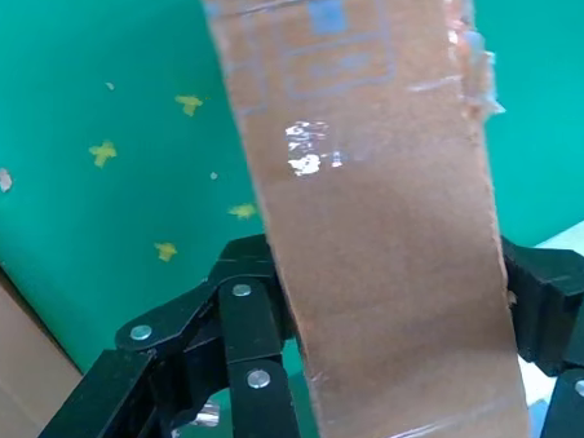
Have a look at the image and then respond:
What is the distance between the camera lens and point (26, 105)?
36.9cm

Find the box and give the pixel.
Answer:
(361, 150)

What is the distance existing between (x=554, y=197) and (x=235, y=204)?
23.9cm

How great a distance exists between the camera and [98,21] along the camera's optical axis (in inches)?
13.86

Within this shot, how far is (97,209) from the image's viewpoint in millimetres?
399

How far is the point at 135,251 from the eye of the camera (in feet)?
1.355

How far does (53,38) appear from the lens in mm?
355

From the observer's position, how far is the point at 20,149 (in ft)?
1.244

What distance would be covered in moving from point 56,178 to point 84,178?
0.059 feet

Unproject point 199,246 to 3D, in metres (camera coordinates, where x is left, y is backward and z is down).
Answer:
(0.066, -0.416, 0.020)

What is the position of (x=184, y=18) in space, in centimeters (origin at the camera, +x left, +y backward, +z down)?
(6.6, -35.4, -12.5)

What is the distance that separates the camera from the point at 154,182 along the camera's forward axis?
1.291 feet

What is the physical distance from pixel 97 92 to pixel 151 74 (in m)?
0.036

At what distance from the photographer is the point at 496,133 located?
1.273 feet

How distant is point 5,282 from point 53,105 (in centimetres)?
14.1
